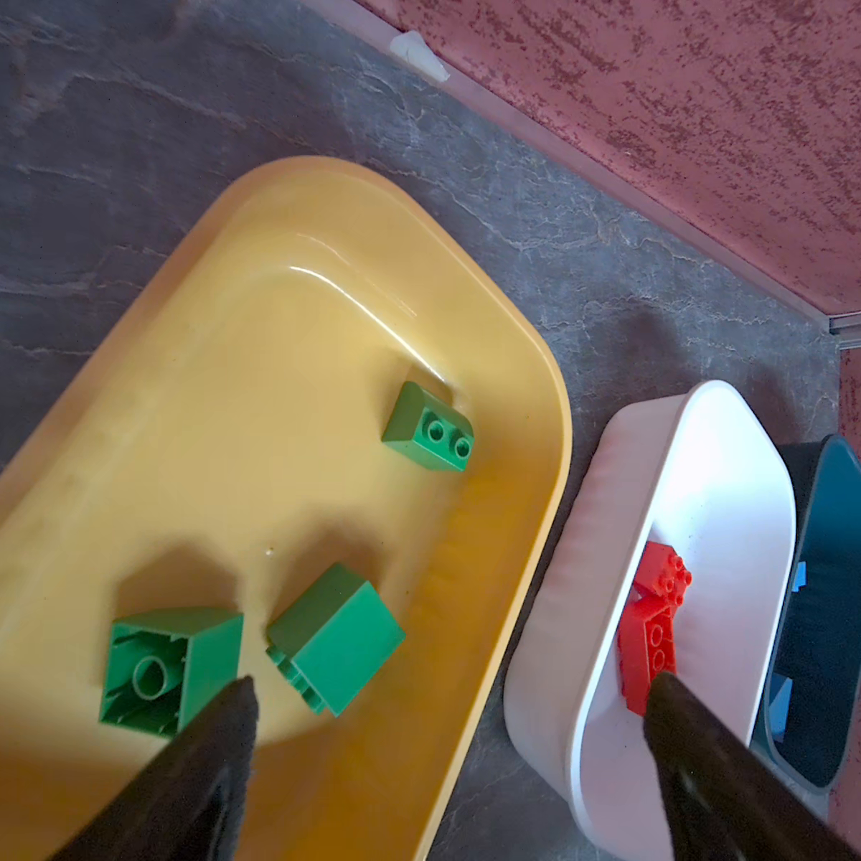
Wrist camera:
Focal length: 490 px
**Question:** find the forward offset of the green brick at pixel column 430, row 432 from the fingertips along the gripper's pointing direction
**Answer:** The green brick at pixel column 430, row 432: 12.7 centimeters.

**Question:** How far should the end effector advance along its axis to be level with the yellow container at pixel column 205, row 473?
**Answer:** It's 10.2 centimeters.

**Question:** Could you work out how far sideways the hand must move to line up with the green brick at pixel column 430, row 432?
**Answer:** It's 0.7 centimeters to the left.

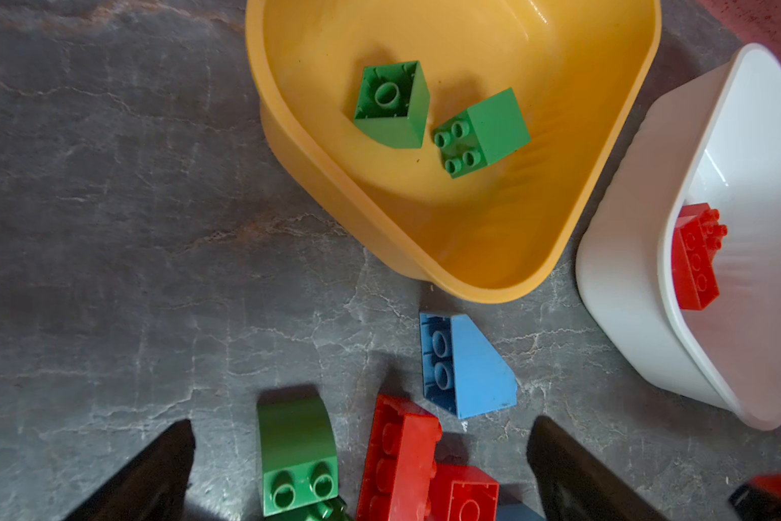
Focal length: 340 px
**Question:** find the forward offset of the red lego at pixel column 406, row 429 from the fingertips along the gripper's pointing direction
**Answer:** The red lego at pixel column 406, row 429: 4.4 centimeters.

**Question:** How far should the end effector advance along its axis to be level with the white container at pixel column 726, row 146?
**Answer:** It's 25.1 centimeters.

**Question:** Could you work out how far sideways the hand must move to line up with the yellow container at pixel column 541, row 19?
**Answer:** It's 13.8 centimeters to the right.

